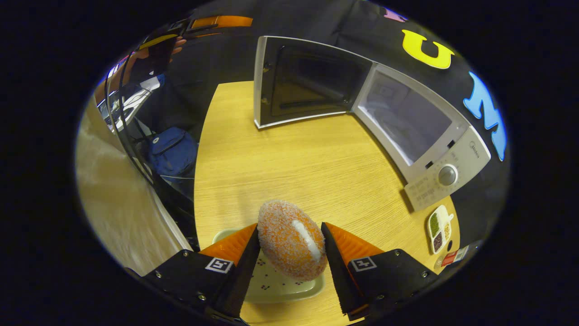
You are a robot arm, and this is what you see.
What's the as-the-crow-flies distance from the blue bag near [172, 151] to pixel [382, 232]?
roughly 983 mm
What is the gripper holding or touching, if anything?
The gripper is holding an orange, speckled, oval object with a white stripe.
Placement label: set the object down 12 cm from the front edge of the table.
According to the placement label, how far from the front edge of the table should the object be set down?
The object should be set down 12 cm from the front edge of the table.
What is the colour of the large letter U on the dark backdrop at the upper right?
Yellow
Identify the one closer to the camera: pixel [319, 241] or pixel [216, 184].
pixel [319, 241]
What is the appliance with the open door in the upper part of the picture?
A microwave oven
